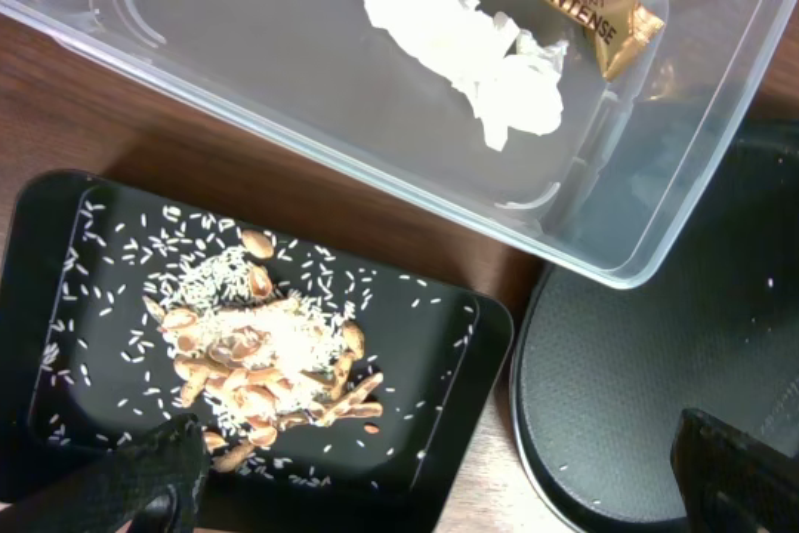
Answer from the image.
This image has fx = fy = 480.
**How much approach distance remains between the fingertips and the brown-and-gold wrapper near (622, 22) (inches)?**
9.6in

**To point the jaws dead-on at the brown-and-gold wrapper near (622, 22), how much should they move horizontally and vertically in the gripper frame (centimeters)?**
10.5cm right / 7.8cm up

